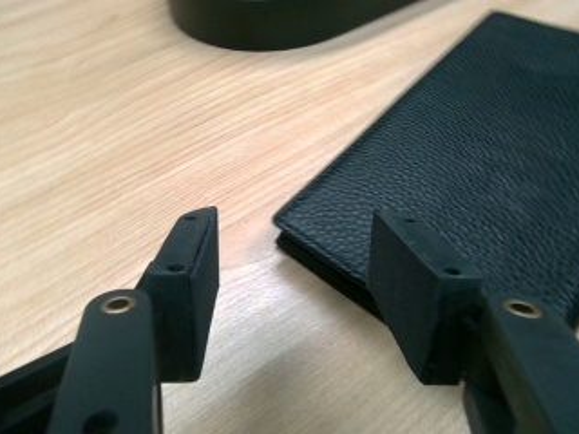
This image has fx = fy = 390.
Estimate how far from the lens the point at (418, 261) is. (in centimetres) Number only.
7.9
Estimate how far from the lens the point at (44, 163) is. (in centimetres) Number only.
18.3
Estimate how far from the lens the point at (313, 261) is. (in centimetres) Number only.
15.3
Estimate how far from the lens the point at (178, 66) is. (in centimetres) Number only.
23.5
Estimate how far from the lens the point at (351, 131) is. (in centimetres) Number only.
20.1
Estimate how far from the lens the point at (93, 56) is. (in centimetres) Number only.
24.0
